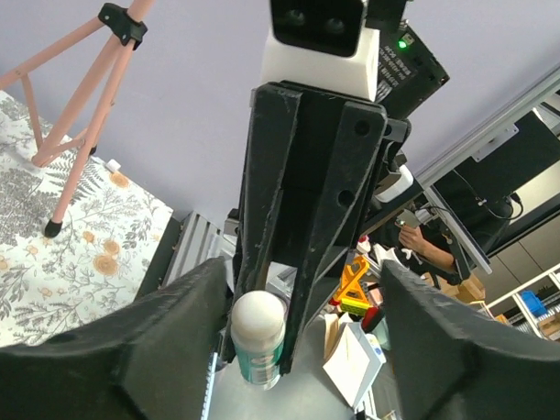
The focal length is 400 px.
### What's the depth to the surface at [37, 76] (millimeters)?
758 millimeters.

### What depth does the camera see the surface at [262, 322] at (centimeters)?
13.0 centimeters or so.

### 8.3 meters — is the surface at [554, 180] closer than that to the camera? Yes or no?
Yes

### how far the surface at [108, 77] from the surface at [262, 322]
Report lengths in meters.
About 0.516 meters.

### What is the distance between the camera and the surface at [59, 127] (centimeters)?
Roughly 61.7 centimeters from the viewpoint.

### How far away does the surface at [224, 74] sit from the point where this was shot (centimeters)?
75.2 centimeters, roughly.

